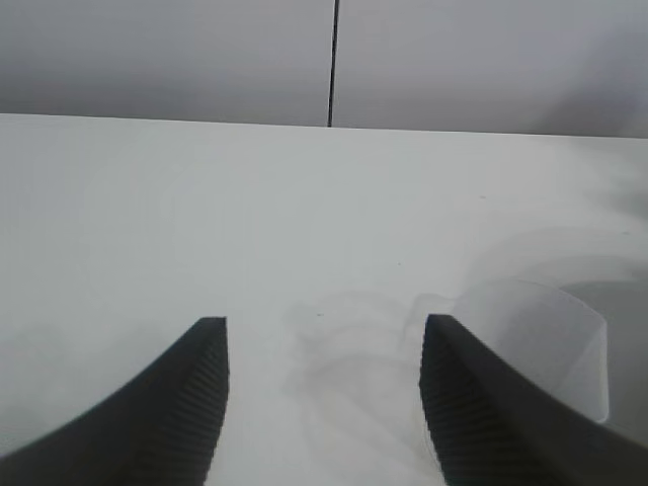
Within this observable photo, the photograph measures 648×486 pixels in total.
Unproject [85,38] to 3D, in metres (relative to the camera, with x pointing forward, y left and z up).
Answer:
(0.493, 0.229, 0.178)

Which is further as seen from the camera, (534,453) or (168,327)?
(168,327)

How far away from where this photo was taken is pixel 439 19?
0.491 m

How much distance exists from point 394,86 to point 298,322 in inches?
12.60

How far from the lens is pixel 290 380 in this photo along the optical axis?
269 mm

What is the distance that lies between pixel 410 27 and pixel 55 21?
32.7cm

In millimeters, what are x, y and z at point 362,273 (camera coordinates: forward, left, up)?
(335, -21, -29)

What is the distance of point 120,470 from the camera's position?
64 mm

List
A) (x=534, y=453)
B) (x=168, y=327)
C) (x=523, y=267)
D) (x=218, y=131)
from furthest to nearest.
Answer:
(x=218, y=131) → (x=523, y=267) → (x=168, y=327) → (x=534, y=453)

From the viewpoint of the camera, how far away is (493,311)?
0.314m

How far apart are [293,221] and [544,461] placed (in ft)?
1.047

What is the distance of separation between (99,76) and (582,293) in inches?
18.47

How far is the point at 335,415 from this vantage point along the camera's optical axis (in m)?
0.254

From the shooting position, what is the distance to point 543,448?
69 mm

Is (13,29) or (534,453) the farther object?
(13,29)

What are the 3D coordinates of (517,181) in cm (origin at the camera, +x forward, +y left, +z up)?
(43.4, -15.4, 3.9)

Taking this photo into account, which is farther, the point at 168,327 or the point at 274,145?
the point at 274,145

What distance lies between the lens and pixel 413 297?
32.0 centimetres

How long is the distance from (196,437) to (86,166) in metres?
0.380

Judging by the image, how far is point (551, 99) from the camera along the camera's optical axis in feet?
1.816

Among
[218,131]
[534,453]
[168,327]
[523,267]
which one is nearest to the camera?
[534,453]

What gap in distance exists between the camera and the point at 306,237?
1.191 ft

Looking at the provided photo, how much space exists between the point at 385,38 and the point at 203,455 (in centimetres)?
46.4
